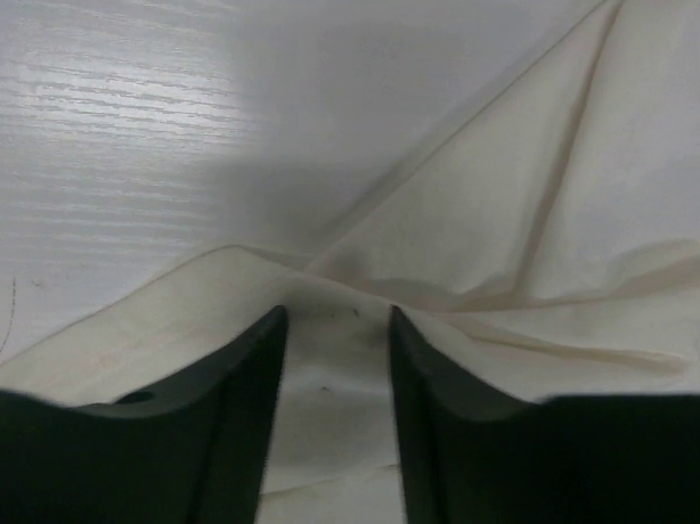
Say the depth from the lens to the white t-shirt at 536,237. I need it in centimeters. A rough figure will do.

16

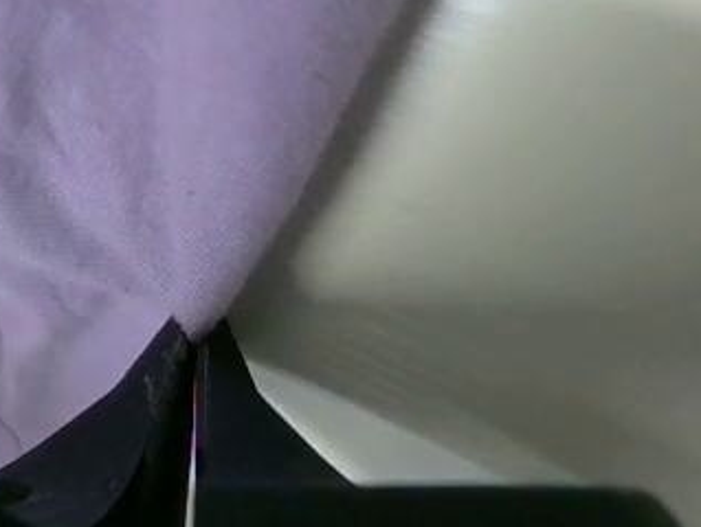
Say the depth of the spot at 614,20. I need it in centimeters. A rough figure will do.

9

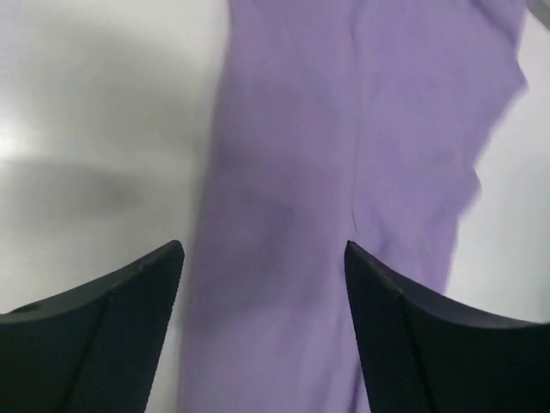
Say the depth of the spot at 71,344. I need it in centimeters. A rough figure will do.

6

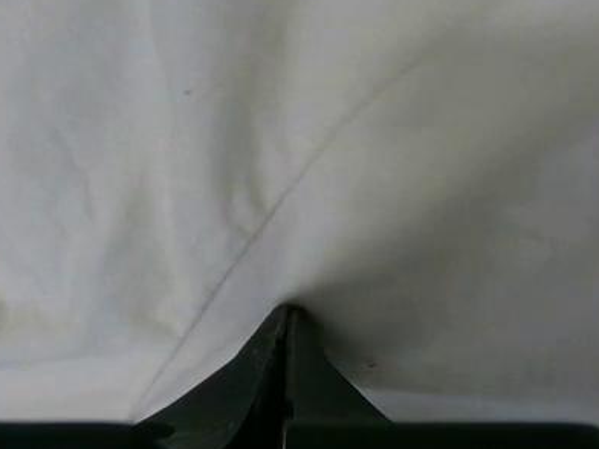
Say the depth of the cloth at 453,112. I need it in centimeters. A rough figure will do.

11

